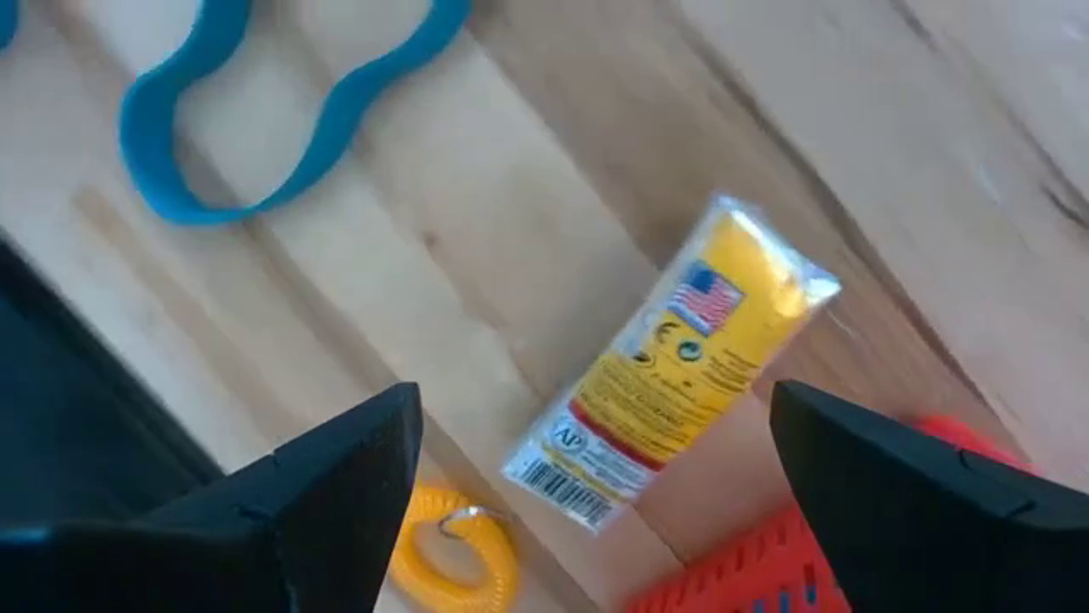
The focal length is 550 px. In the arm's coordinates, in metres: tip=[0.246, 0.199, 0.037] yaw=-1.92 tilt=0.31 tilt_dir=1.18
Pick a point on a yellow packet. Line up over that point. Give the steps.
Yellow packet: at (669, 370)
Where the gripper would land: (630, 352)
Error right in the picture ≈ 0.010 m
Error up in the picture ≈ -0.004 m
Picture right, in the arm's axes = (cos(yaw), sin(yaw)) = (cos(-1.92), sin(-1.92)) = (-0.342, -0.940)
Picture up, in the arm's axes = (-sin(yaw), cos(yaw)) = (0.940, -0.342)
Move = error right · picture right + error up · picture up = 0.010 · (-0.342, -0.940) + (-0.004) · (0.940, -0.342) = (-0.007, -0.008) m
Goal = tip + move = (0.246, 0.199) + (-0.007, -0.008) = (0.239, 0.191) m
Length of the move = √((-0.007)² + (-0.008)²) = 0.011 m
Lined up to begin with (within 0.02 m)? 0.011 < 0.02, so yes
